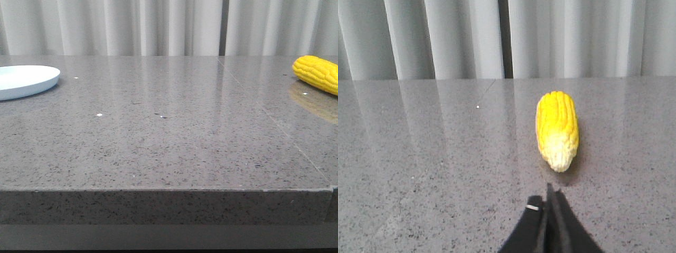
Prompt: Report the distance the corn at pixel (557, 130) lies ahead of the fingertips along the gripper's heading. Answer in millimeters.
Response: 221

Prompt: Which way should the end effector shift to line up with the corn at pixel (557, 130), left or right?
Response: right

